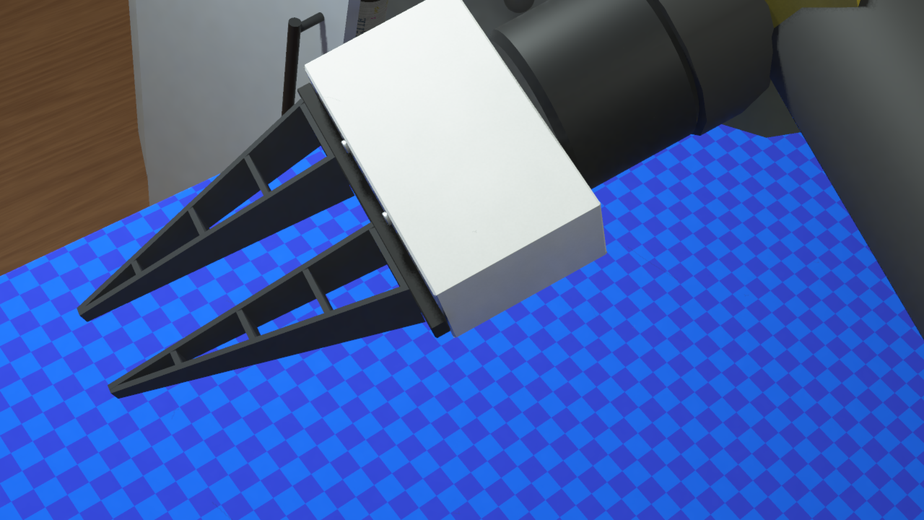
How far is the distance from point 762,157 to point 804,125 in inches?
17.16

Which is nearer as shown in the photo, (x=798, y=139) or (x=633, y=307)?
(x=633, y=307)

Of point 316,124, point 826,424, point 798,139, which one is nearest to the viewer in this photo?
point 316,124

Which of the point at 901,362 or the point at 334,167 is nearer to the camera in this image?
the point at 334,167

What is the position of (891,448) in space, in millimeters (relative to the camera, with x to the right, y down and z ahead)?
(255, 112, 708)

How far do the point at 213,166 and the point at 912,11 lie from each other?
1050 millimetres

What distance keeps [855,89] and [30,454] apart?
0.45 meters

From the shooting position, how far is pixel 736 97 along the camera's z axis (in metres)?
0.42

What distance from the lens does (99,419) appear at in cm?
63.2

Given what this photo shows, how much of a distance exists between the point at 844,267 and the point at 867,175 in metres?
0.43

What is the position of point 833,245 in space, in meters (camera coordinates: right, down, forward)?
(0.247, -0.009, 0.791)

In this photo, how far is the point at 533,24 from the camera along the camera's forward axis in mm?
414

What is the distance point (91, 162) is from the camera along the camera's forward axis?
5.357ft

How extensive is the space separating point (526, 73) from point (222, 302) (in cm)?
33.5

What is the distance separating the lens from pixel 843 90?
378 millimetres

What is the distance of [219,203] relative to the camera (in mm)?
442

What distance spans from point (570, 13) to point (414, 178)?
3.09 inches

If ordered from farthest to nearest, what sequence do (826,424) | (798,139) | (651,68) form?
1. (798,139)
2. (826,424)
3. (651,68)

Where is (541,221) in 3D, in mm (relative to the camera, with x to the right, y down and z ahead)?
(26, -13, 395)

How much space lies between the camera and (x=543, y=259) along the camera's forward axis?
407 mm

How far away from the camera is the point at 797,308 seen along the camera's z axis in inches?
29.75

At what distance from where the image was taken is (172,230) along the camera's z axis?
1.423 feet
